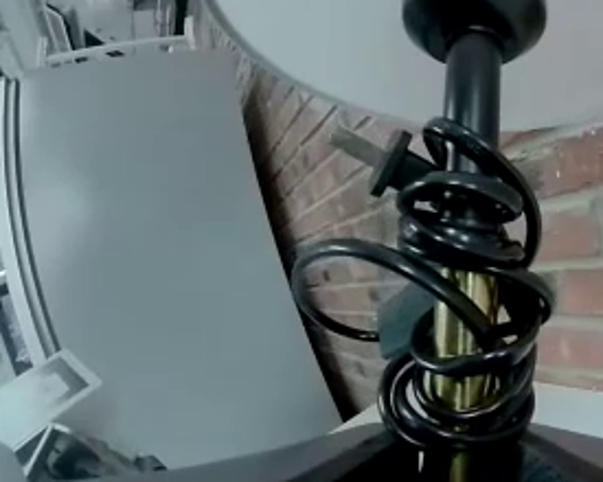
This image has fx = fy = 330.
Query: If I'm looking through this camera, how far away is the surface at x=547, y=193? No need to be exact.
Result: 23 centimetres.
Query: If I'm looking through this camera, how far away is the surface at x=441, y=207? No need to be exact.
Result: 8 centimetres.
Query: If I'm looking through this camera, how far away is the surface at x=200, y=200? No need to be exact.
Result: 77 centimetres.
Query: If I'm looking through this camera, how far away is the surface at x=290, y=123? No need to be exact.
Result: 73 centimetres.
